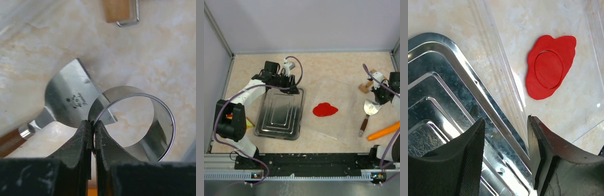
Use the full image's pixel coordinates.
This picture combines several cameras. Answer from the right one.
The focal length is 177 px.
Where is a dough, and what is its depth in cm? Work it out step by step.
Pixel: (566, 43)
Opposite edges: (547, 97), (552, 37)
Size in the image = √((552 - 547)² + (97 - 37)²) = 60 px
Real size ≈ 10.6 cm
Depth = focal length × real size / size in the image = 177 × 10.6 / 60 = 31.3 cm
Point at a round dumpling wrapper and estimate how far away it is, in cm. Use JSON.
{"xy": [548, 68], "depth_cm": 31.2}
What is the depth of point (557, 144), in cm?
9.3
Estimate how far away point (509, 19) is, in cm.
27.5
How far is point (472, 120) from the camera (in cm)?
25.6
